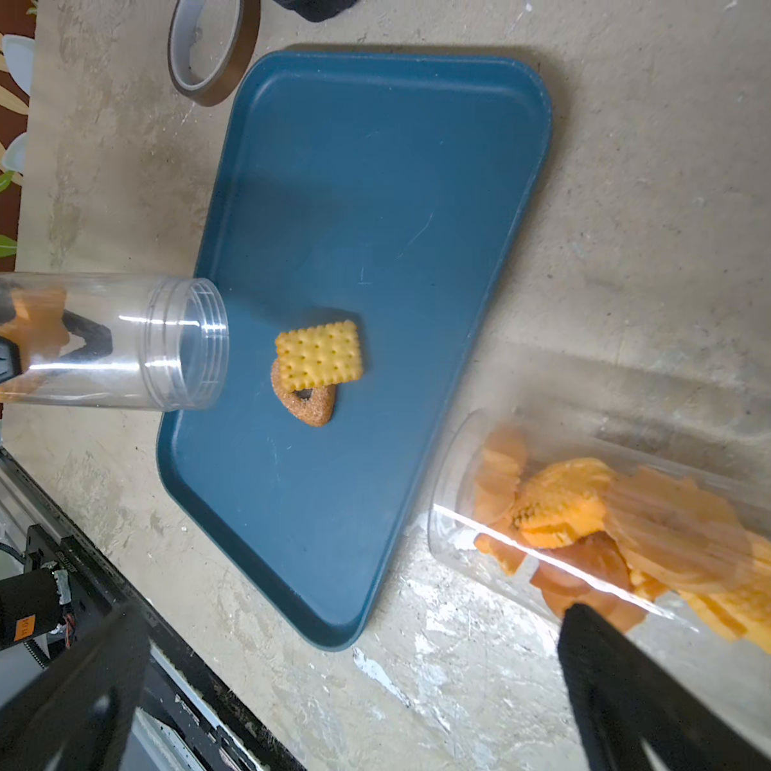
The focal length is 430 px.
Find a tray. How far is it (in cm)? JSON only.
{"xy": [384, 156], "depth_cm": 24.3}
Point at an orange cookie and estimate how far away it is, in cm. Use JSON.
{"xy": [676, 528], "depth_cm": 13.7}
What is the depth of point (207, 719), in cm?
34.4
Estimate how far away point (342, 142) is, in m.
0.260
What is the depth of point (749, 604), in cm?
13.2
